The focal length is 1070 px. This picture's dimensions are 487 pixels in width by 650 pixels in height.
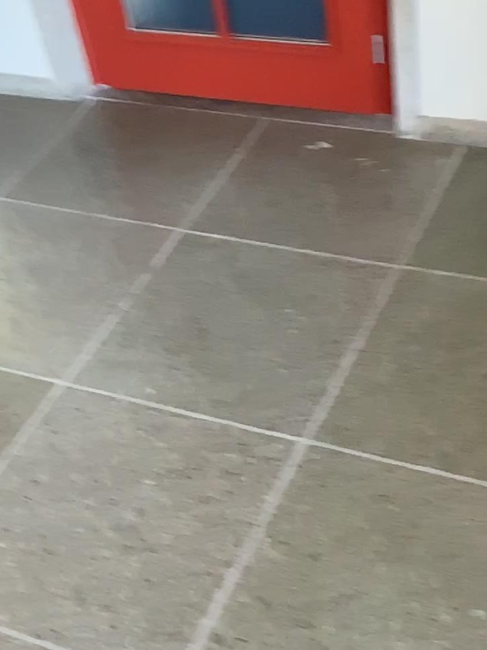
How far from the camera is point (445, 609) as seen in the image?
6.96ft

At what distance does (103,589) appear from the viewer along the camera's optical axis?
2.28 meters

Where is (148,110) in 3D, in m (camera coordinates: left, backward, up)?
(0.33, -3.78, 0.75)

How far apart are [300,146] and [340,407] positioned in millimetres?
1191

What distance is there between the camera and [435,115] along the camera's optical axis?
3.33m

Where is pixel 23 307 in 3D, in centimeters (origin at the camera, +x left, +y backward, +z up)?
(63, -306, 5)

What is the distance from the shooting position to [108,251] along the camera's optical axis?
320 centimetres

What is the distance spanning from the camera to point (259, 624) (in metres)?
2.16

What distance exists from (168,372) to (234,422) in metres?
0.27

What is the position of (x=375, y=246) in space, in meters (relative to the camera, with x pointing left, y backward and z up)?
(-0.37, -3.02, 0.22)

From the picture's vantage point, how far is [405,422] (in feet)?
8.23

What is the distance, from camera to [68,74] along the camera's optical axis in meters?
3.87

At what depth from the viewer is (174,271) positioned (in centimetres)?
307

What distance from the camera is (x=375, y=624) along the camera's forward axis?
6.96 feet
